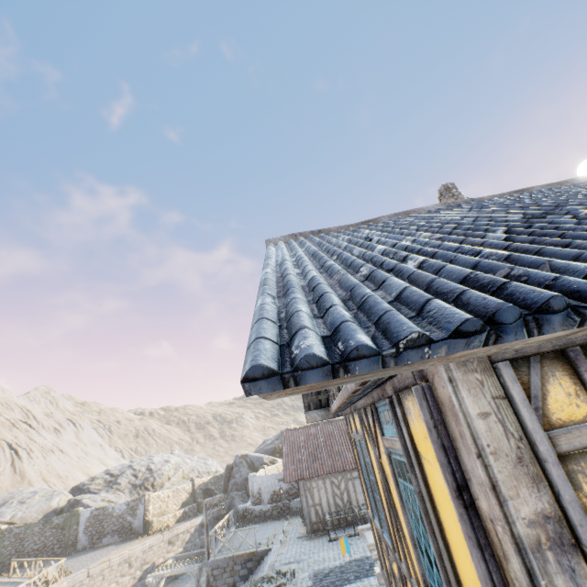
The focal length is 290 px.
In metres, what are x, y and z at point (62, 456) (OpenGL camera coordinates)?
(-48.11, -33.96, -61.22)

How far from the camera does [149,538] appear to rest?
81.8 feet

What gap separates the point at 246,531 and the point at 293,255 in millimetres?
25183

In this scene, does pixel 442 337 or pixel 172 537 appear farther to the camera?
pixel 172 537

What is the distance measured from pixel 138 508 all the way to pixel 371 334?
36305 millimetres

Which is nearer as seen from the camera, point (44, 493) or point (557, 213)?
point (557, 213)

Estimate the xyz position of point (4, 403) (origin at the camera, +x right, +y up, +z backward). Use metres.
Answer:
(-71.23, -26.98, -72.25)

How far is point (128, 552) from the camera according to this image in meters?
22.4

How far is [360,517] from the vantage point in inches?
645

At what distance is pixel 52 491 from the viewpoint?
32.3 m

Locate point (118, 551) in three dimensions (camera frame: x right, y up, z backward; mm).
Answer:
(-13701, -20247, -23016)

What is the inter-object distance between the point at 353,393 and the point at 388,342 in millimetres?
1958

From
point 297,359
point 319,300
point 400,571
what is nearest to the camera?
point 297,359

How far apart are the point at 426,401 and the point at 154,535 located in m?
34.3

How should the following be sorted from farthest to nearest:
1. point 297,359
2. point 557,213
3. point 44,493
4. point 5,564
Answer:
1. point 44,493
2. point 5,564
3. point 557,213
4. point 297,359

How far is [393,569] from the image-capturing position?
434 cm

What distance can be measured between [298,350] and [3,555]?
41356mm

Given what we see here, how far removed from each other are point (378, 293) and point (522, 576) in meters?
1.37

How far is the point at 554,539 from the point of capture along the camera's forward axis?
1275 millimetres

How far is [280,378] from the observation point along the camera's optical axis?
105cm

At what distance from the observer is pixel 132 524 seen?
88.8ft

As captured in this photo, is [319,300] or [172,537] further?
[172,537]

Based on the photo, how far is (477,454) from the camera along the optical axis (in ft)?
4.68
